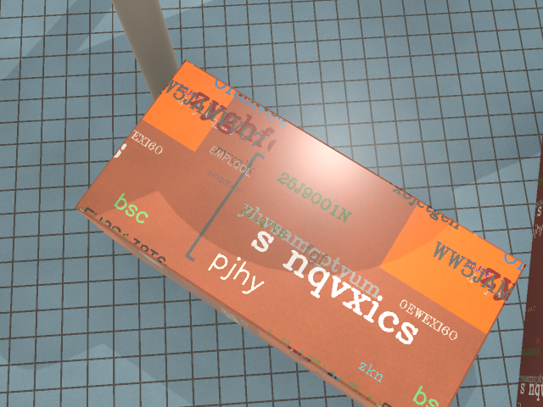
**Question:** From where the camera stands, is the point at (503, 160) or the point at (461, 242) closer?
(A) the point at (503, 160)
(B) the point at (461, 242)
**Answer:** (B)

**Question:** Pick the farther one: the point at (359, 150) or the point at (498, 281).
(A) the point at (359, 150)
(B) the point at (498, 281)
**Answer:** (A)

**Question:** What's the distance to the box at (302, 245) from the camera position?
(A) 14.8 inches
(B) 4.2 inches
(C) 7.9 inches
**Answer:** (C)

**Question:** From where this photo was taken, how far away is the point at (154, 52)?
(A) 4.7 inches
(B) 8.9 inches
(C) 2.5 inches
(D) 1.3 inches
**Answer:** (B)

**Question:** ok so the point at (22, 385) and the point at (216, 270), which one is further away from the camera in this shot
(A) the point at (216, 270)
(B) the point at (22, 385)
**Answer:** (B)

